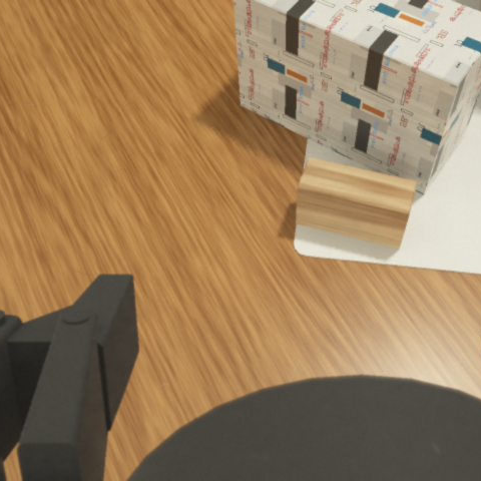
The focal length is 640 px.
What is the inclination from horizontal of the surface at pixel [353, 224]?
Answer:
About 90°
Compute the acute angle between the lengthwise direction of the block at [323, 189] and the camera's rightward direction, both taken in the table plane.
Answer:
About 18°
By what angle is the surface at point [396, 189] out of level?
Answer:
About 0°
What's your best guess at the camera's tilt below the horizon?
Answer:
About 57°
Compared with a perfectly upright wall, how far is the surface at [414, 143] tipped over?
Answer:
About 0°
